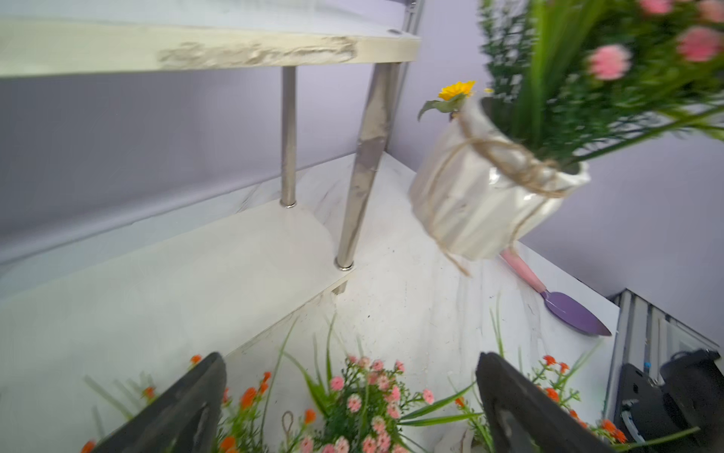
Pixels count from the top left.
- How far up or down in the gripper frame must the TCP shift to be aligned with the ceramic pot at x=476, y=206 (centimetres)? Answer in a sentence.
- Looking through the wrist camera, the vertical separation between the gripper's forward line and the ceramic pot at x=476, y=206 is 2.2 cm up.
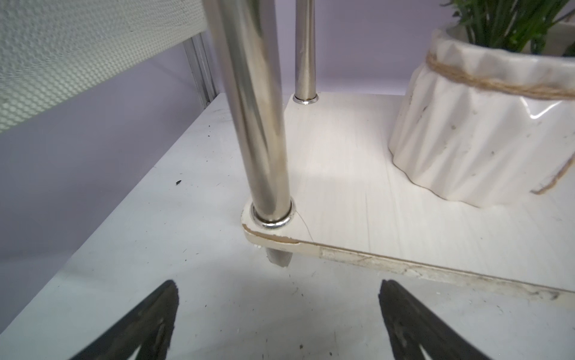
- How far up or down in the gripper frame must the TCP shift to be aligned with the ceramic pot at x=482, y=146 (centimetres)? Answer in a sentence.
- Looking through the wrist camera, the vertical separation between the gripper's forward line and the ceramic pot is 5.3 cm up.
